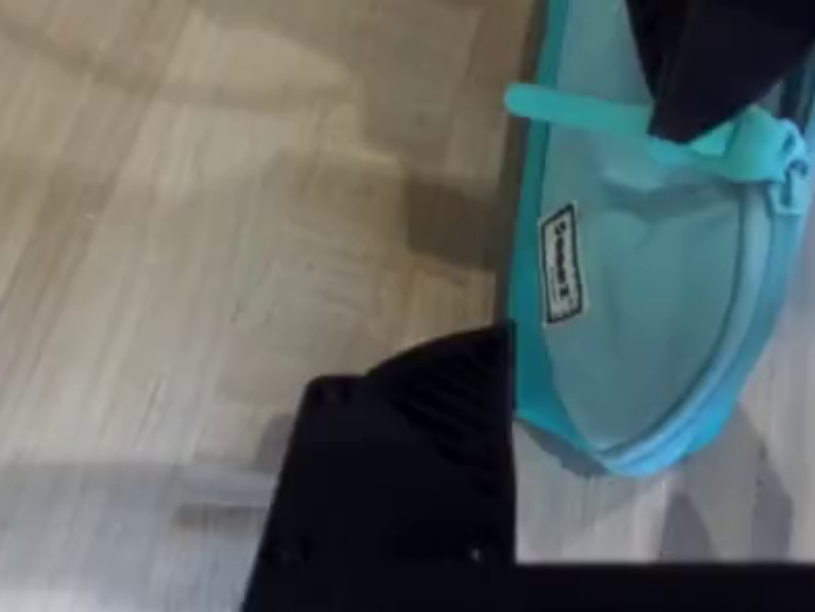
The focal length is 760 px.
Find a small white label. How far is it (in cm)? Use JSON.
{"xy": [559, 230], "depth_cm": 23.2}
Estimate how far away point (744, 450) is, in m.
0.27
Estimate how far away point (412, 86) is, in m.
0.27
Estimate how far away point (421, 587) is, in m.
0.11
